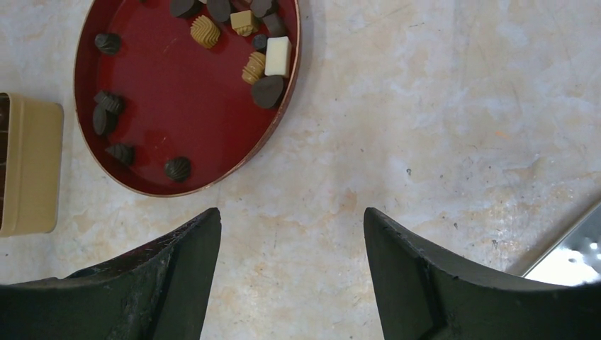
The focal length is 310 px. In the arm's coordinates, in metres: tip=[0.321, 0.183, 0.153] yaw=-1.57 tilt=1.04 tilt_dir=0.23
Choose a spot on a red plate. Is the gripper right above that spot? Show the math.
Red plate: pixel (193, 117)
Where the gripper would land: (351, 213)
Error right in the picture ~ -0.173 m
Error up in the picture ~ 0.105 m
Picture right, in the arm's axes = (cos(yaw), sin(yaw)) = (cos(-1.57), sin(-1.57)) = (0.001, -1.000)
Picture up, in the arm's axes = (-sin(yaw), cos(yaw)) = (1.000, 0.001)
Move = error right * picture right + error up * picture up = -0.173 * (0.001, -1.000) + 0.105 * (1.000, 0.001) = (0.105, 0.173) m
Target = tip + move = (0.321, 0.183) + (0.105, 0.173) = (0.426, 0.356) m
Length of the move = sqrt(0.105**2 + 0.173**2) = 0.202 m
Lined up (within 0.02 m)? 0.202 >= 0.02, so no
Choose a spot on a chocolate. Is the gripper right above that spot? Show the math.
Chocolate: pixel (268, 88)
Where the gripper would land: (351, 213)
Error right in the picture ~ -0.070 m
Error up in the picture ~ 0.116 m
Picture right, in the arm's axes = (cos(yaw), sin(yaw)) = (cos(-1.57), sin(-1.57)) = (0.001, -1.000)
Picture up, in the arm's axes = (-sin(yaw), cos(yaw)) = (1.000, 0.001)
Move = error right * picture right + error up * picture up = -0.070 * (0.001, -1.000) + 0.116 * (1.000, 0.001) = (0.116, 0.070) m
Target = tip + move = (0.321, 0.183) + (0.116, 0.070) = (0.437, 0.253) m
Length of the move = sqrt(0.116**2 + 0.070**2) = 0.135 m
Lined up (within 0.02 m)? 0.135 >= 0.02, so no
